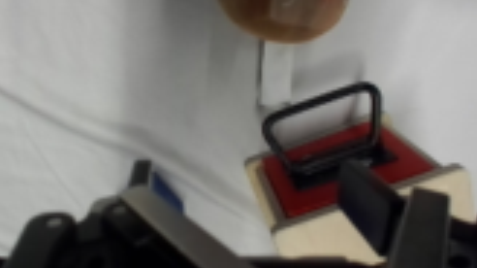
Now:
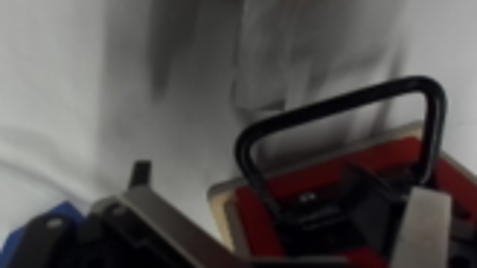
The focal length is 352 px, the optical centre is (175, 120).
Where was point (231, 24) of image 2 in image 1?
[254, 54]
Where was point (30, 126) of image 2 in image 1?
[133, 120]
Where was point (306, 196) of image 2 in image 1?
[306, 157]
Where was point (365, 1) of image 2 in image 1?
[334, 37]
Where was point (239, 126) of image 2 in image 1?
[263, 115]
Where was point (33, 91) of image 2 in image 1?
[137, 99]
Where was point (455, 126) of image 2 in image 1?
[402, 111]
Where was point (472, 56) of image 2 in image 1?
[405, 66]
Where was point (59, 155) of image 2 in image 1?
[149, 138]
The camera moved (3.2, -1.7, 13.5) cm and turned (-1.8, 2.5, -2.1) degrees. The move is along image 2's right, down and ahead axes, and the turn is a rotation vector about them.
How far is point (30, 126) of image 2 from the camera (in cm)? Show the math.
In image 1: (133, 120)
Lens distortion: small
With the camera's turn undone = (133, 120) rotated by (1.8, -2.5, 2.1) degrees = (118, 107)
Disparity in x = 118 − 30 = 88 px
Pixels from centre = 118 − 175 = -57 px
Depth = (focal length × move right − pixels from centre × move ahead) / disparity = (352 × 3.2 − (-57) × 13.5) / 88 = (1126.4 − (-769.5)) / 88 = 1895.9 / 88 = 21.5 cm
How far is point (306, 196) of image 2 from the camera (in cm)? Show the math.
In image 1: (306, 157)
Lens distortion: small
With the camera's turn undone = (306, 157) rotated by (1.8, -2.5, 2.1) degrees = (287, 150)
Disparity in y = 150 − 196 = -46 px
Pixels from centre = 150 − 120 = 30 px
Depth = (focal length × move down − pixels from centre × move ahead) / disparity = (352 × (-1.7) − 30 × 13.5) / (-46) = (-598.4 − 405) / (-46) = -1003.4 / (-46) = 21.8 cm
